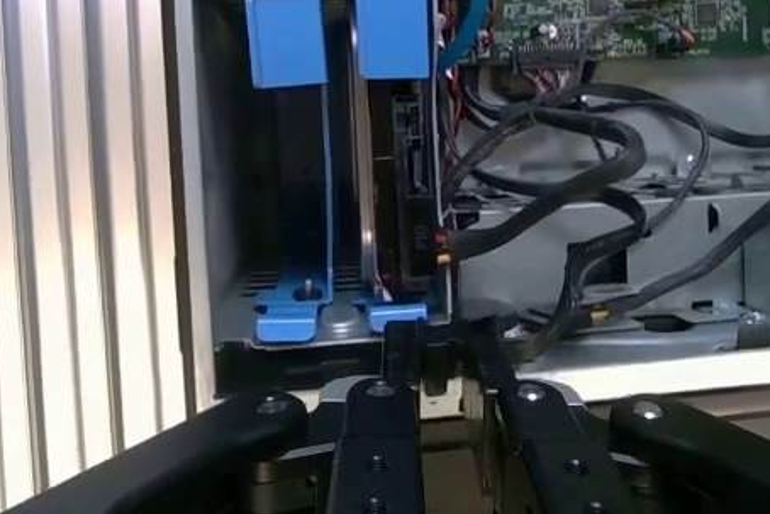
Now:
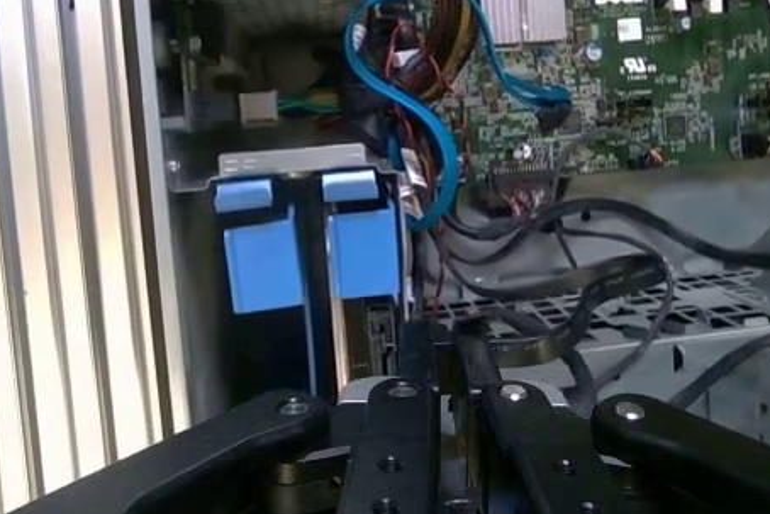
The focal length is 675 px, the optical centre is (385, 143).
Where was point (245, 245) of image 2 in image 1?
[267, 14]
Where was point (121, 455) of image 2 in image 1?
[123, 333]
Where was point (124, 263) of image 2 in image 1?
[134, 133]
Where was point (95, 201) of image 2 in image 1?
[107, 66]
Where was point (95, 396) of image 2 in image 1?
[99, 269]
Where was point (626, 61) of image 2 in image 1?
out of view
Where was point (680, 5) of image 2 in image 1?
out of view
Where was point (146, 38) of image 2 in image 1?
out of view
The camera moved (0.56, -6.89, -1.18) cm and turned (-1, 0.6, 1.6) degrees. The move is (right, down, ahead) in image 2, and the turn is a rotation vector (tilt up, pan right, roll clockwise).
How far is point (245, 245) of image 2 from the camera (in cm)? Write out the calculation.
In image 1: (267, 14)
Lens distortion: small
With the camera's turn undone = (267, 14) rotated by (1, -0.6, -1.6) degrees = (256, 5)
Parallax in y = 5 - 245 = -240 px
Pixels from centre = 5 - 143 = -138 px
Depth = (focal length * move down - pixels from centre * move ahead) / parallax = (675 * (-6.89) - (-138) * (-1.18)) / (-240) = (-4650.75 - 162.84) / (-240) = -4813.59 / (-240) = 20.1 cm
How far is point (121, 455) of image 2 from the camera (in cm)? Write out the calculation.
In image 1: (123, 333)
Lens distortion: small
With the camera's turn undone = (123, 333) rotated by (1, -0.6, -1.6) degrees = (121, 328)
Parallax in y = 328 - 455 = -127 px
Pixels from centre = 328 - 143 = 185 px
Depth = (focal length * move down - pixels from centre * move ahead) / parallax = (675 * (-6.89) - 185 * (-1.18)) / (-127) = (-4650.75 - (-218.3)) / (-127) = -4432.45 / (-127) = 34.9 cm
